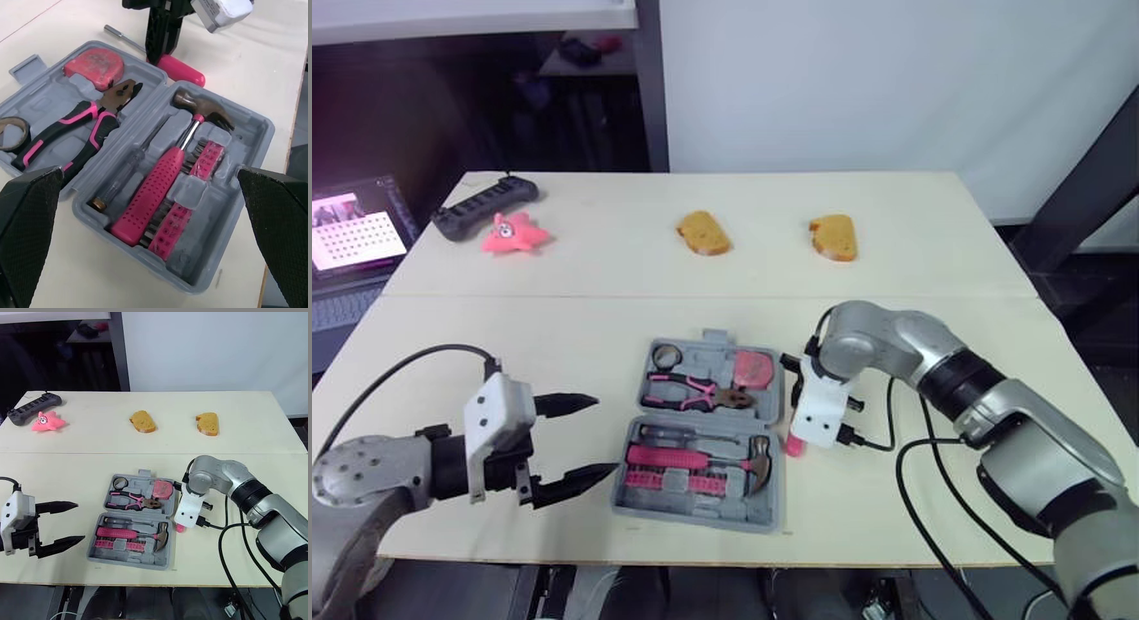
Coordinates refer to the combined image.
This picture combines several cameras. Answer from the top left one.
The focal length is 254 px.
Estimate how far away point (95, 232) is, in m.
0.192
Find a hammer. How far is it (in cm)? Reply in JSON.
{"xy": [161, 180], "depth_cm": 22.0}
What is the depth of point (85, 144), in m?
0.239
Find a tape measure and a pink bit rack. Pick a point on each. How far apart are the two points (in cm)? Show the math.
Tape measure: at (93, 67), depth: about 29.4 cm
Pink bit rack: at (206, 161), depth: about 23.5 cm
Gap in the image plane: about 15.7 cm
Depth gap = 29.4 - 23.5 = 5.9 cm
Straight-line distance = sqrt(gap in the image plane^2 + depth gap^2) = sqrt(15.7^2 + 5.9^2) = 16.8 cm
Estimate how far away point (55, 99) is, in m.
0.274
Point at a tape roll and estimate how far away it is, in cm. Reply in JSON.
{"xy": [6, 131], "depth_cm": 24.7}
